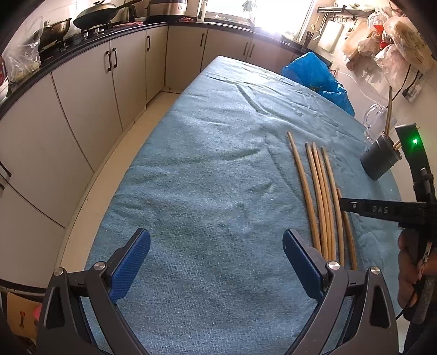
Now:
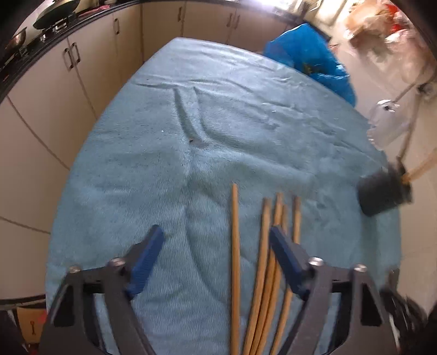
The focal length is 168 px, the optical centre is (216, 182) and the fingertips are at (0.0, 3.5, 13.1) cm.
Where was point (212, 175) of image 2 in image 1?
[275, 126]
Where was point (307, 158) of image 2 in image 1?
[323, 134]
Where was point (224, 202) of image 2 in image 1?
[285, 141]
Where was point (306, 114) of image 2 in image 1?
[318, 112]
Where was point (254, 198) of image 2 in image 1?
[300, 143]
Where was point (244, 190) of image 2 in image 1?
[294, 138]
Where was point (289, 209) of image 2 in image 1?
[320, 153]
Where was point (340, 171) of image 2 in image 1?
[347, 146]
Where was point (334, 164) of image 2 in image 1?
[341, 141]
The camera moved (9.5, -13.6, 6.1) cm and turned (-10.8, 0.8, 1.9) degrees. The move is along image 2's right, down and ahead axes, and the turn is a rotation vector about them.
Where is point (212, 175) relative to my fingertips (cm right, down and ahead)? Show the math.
In image 1: (275, 126)
Lens distortion: too large to triangulate
Depth by eye ≈ 17.8 cm
Right of the camera = (x − centre x) × depth ÷ focal length = (212 − 216) × 17.8 ÷ 168 = -0.4 cm
Down from the camera = (y − centre y) × depth ÷ focal length = (175 − 182) × 17.8 ÷ 168 = -0.7 cm
From the fingertips = (right, down, depth) − fingertips = (-0.4, -0.7, 17.8) − (0.0, 3.5, 13.1) = (-0.4, -4.2, 4.7) cm
Between the fingers? no
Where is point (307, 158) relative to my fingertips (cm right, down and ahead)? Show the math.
In image 1: (323, 134)
Lens distortion: too large to triangulate
Depth by eye ≈ 22.0 cm
Right of the camera ≈ 13.3 cm
Down from the camera ≈ -3.5 cm
From the fingertips = (right, down, depth) − fingertips = (13.3, -3.5, 22.0) − (0.0, 3.5, 13.1) = (13.3, -7.0, 8.9) cm
Between the fingers? no
